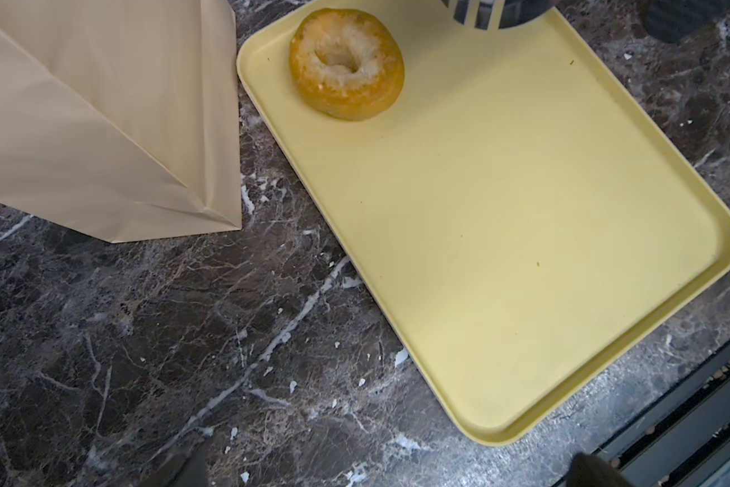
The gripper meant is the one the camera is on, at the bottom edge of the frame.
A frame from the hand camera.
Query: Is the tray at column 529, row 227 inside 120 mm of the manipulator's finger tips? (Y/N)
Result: N
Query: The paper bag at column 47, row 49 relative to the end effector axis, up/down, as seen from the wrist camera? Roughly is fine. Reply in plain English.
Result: A correction of 90 mm up.
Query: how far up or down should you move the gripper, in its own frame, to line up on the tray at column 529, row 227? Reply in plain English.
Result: Move the gripper 31 mm down.
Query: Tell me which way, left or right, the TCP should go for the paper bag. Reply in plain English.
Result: For the paper bag, it's left.
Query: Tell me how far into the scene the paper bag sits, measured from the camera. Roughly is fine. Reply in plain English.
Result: 145 mm or so.
